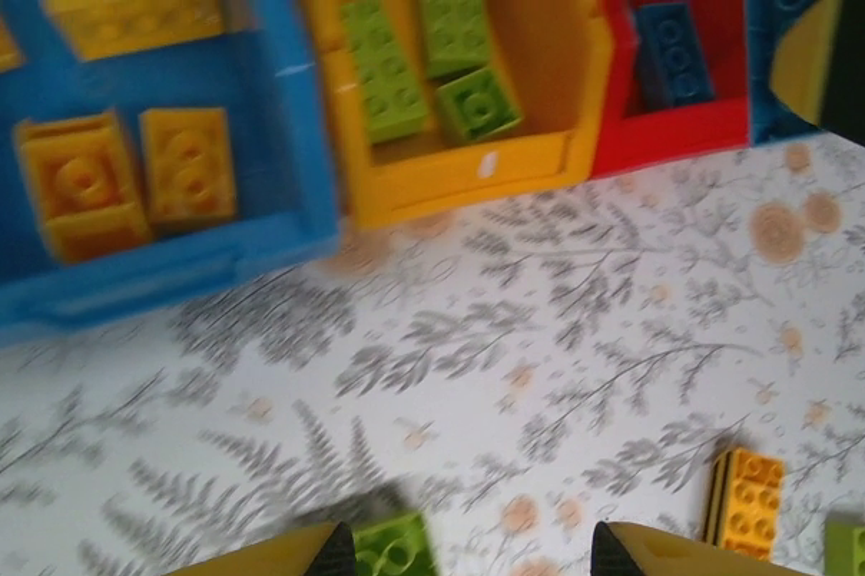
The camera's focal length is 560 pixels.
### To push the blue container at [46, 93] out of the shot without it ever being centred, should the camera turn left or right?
right

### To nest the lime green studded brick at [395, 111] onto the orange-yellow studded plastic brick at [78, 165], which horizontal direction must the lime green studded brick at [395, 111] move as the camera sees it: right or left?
left

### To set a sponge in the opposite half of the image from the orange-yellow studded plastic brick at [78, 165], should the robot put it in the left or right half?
right

